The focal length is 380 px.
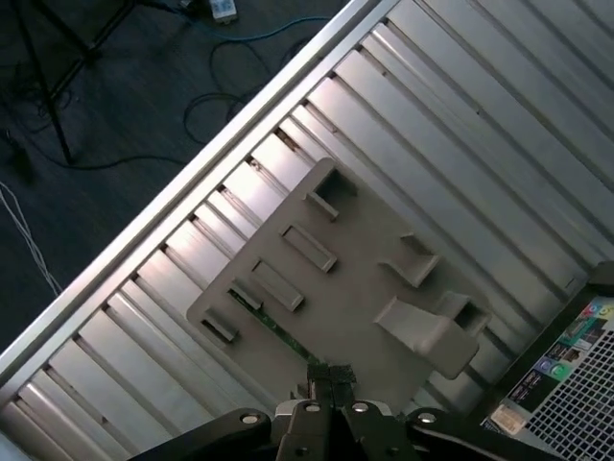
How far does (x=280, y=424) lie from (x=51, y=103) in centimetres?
133.9

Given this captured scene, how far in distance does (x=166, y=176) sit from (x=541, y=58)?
105.3cm

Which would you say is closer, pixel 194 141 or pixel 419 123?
pixel 419 123

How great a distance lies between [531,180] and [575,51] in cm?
14.3

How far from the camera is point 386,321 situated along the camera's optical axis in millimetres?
343

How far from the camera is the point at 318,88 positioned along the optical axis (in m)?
0.379

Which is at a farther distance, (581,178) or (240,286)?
(581,178)

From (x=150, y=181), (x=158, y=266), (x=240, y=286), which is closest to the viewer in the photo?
(x=240, y=286)

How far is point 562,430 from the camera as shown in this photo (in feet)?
0.930

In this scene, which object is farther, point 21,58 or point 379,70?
point 21,58

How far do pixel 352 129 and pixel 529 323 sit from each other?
26.2 cm

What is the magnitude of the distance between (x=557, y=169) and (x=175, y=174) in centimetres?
105.6

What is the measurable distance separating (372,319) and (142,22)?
1286 millimetres

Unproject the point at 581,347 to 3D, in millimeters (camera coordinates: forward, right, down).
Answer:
(328, 241, 97)

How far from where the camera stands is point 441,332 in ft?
0.749

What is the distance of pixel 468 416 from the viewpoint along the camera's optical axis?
1.157ft

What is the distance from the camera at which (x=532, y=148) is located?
15.10 inches

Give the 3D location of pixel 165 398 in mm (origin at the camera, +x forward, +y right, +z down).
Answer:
(362, -134, 155)

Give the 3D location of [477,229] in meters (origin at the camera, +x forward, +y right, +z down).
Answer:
(0.378, 0.172, -0.007)

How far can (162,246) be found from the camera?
371 mm

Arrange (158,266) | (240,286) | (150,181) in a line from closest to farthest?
(240,286)
(158,266)
(150,181)

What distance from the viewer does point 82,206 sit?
1.182 m

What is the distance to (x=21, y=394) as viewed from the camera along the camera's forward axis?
14.13 inches
